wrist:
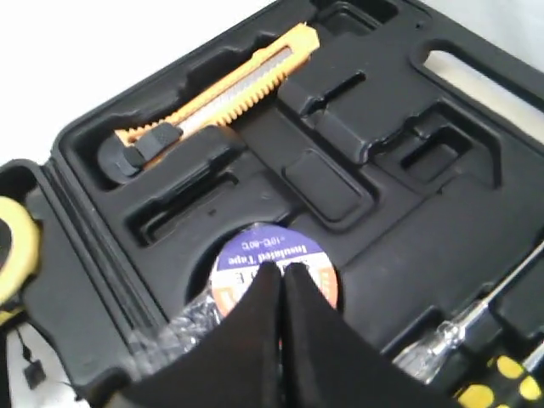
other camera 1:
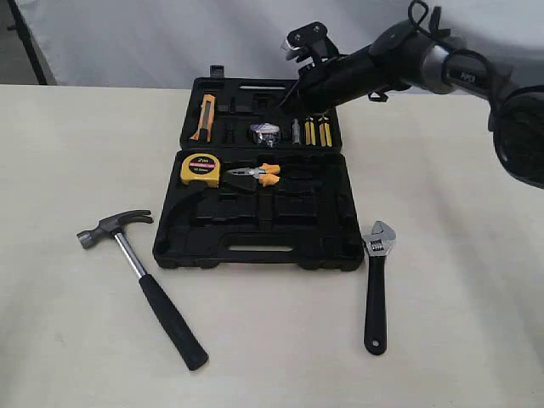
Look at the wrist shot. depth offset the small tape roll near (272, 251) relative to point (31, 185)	-4.2 centimeters.
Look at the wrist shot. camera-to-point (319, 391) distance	5.8 centimeters.
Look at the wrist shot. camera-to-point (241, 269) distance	16.1 centimeters.
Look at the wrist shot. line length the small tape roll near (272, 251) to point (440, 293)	6.5 centimeters.
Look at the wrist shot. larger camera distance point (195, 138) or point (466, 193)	Point (195, 138).
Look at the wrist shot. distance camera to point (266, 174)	19.6 centimeters.
